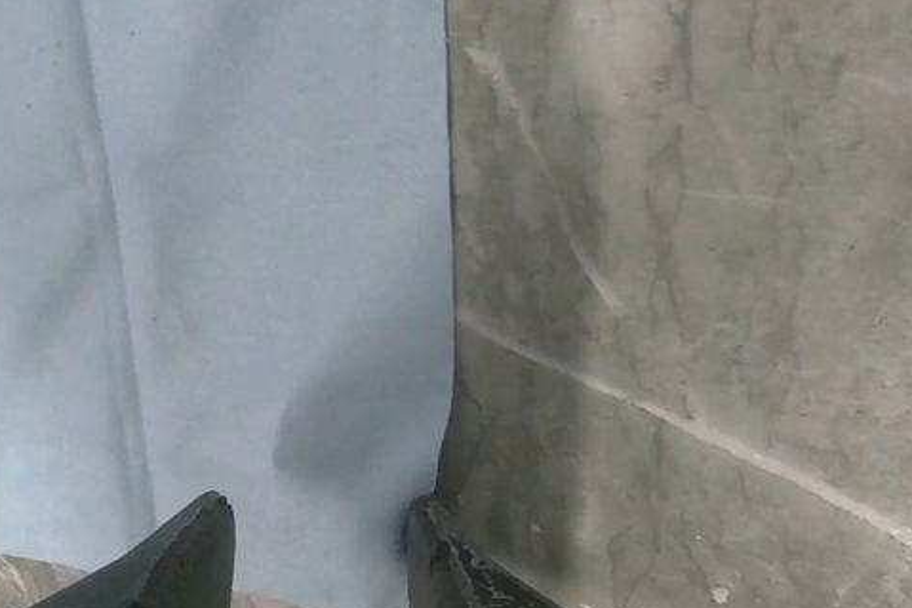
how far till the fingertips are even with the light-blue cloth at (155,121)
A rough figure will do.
Along the gripper's pointing direction, the light-blue cloth at (155,121) lies ahead of the fingertips by 0.05 m.
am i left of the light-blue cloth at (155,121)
no
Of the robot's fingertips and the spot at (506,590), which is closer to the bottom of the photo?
The spot at (506,590) is nearer the bottom of the photo than the robot's fingertips.
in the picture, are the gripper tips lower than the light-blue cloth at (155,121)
Yes.
